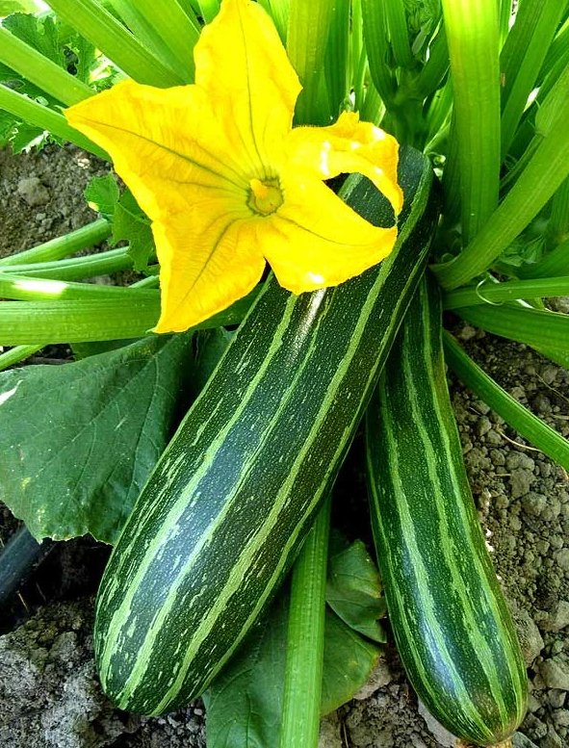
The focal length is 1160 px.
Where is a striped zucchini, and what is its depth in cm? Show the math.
Position in the image: (253, 469)
Edges: (118, 704), (423, 157)
Size in the image = √((423 − 118)² + (704 − 157)²) = 626 px
Real size ≈ 30.4 cm
Depth = focal length × real size / size in the image = 1160 × 30.4 / 626 = 56.3 cm
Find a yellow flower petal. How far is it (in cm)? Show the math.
Position in the image: (319, 238)
Edges: (257, 223), (387, 254)
Size in the image = √((387 − 257)² + (254 − 223)²) = 134 px
Real size ≈ 6.0 cm
Depth = focal length × real size / size in the image = 1160 × 6.0 / 134 = 51.9 cm
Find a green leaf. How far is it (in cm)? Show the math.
Position in the image: (265, 678)
Edges: (207, 726), (355, 631)
Size in the image = √((355 − 207)² + (726 − 631)²) = 176 px
Real size ≈ 9.0 cm
Depth = focal length × real size / size in the image = 1160 × 9.0 / 176 = 59.3 cm
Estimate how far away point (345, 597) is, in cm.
61.2
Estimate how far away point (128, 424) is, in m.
0.620
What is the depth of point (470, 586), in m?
0.570
